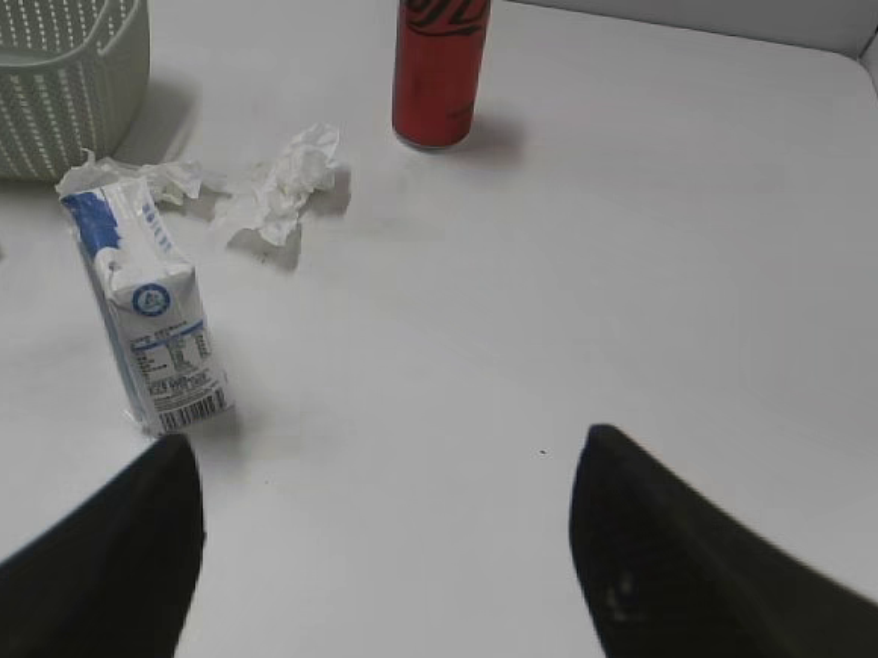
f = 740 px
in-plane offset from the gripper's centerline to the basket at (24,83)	left 19 centimetres and up 3 centimetres
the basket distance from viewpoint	40 centimetres
